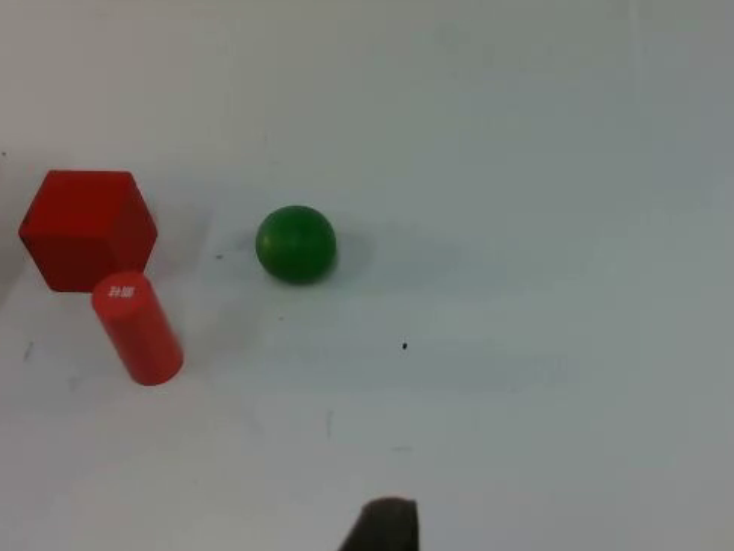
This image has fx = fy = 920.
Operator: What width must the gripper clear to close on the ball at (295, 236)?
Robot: 0.043 metres
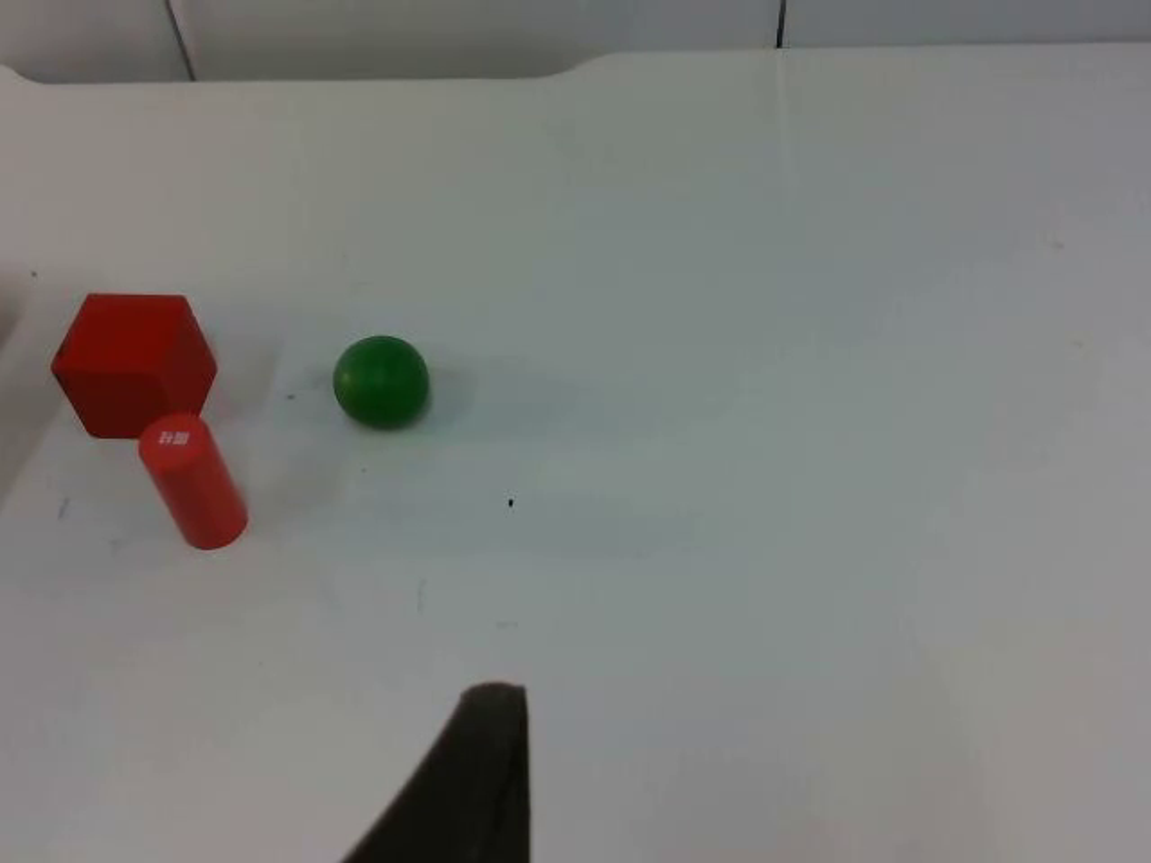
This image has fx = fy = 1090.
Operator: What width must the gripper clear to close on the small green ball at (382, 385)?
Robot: 0.043 metres
